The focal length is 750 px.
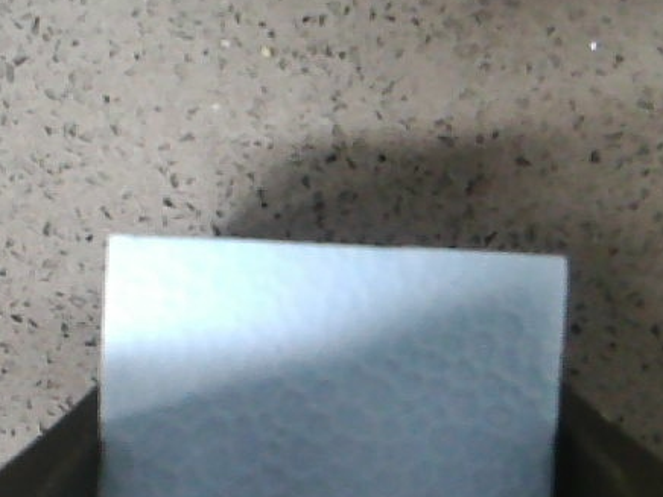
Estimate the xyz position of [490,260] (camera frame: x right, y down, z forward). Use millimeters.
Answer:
(20, 2, 95)

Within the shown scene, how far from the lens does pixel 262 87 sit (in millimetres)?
159

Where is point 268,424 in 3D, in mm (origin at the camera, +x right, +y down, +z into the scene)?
(-8, 22, 93)

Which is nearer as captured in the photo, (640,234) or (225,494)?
(225,494)

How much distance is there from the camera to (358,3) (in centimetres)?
15.9

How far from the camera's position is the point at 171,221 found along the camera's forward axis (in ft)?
0.521

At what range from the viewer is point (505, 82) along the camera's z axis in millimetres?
157

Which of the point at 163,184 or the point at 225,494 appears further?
the point at 163,184

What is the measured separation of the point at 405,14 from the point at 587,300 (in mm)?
71

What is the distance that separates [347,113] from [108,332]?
0.267 feet

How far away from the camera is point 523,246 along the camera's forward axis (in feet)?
0.512

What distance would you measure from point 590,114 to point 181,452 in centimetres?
11.0

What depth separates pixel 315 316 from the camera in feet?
0.308

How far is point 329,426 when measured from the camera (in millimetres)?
93

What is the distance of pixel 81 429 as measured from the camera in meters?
0.093

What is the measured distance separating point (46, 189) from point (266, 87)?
0.171ft

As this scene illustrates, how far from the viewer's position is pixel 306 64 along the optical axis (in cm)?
15.9

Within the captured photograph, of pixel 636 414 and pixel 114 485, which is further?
pixel 636 414

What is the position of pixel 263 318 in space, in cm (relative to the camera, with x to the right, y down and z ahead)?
(-0.8, 0.9, 9.4)

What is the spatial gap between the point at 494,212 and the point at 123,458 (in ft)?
0.305
